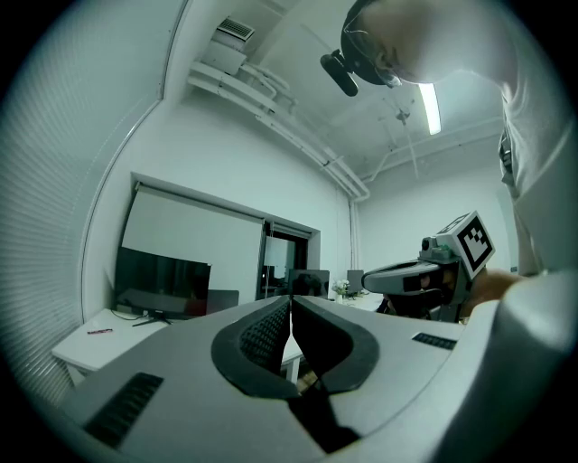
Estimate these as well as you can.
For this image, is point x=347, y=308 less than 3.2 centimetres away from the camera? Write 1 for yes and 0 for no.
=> 0
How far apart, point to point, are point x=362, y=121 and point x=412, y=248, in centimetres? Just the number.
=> 253.0
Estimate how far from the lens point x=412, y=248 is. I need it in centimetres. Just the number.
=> 210.4
